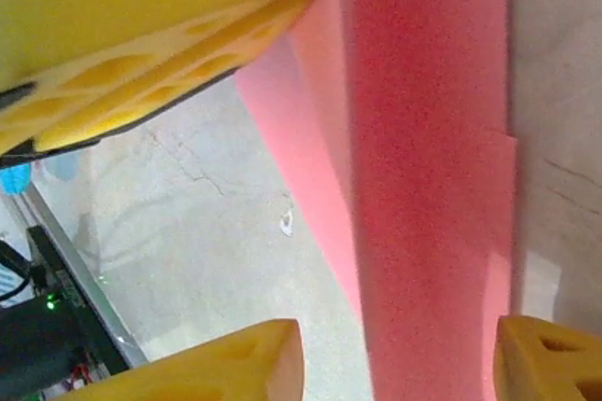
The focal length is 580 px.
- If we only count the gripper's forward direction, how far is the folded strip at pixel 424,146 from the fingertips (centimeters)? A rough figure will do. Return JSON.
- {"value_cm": 3}
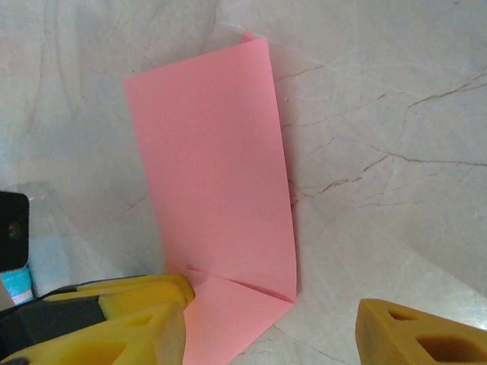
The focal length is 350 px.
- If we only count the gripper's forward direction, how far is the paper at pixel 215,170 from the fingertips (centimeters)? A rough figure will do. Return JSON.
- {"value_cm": 8}
